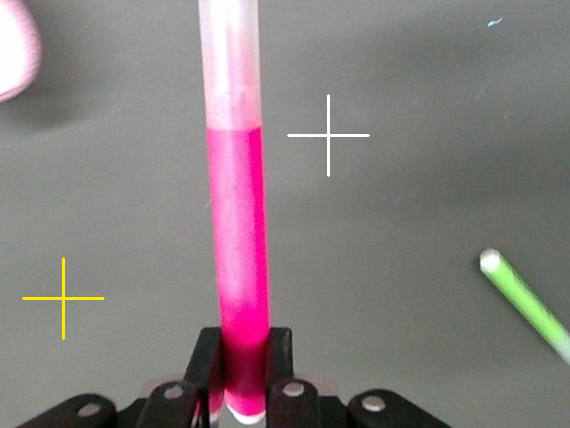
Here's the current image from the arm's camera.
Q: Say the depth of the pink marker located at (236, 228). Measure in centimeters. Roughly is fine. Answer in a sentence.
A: The pink marker located at (236, 228) lies at roughly 13 centimetres from the camera.
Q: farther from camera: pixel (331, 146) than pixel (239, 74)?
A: yep
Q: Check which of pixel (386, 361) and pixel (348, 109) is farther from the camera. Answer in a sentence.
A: Looking at pixel (386, 361) and pixel (348, 109), the one further back is pixel (386, 361).
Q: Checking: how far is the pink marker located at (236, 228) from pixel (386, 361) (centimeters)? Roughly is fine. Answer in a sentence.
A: As the crow flies, the pink marker located at (236, 228) to pixel (386, 361) is 33 centimetres.
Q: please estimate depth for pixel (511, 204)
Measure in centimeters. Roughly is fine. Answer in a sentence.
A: From the lens, pixel (511, 204) is about 35 centimetres away.
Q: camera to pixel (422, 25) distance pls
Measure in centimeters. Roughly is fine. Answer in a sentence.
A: The z-distance from the camera to pixel (422, 25) is 29 centimetres.
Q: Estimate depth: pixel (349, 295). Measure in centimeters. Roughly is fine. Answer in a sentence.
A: Pixel (349, 295) sits 39 centimetres from the camera.
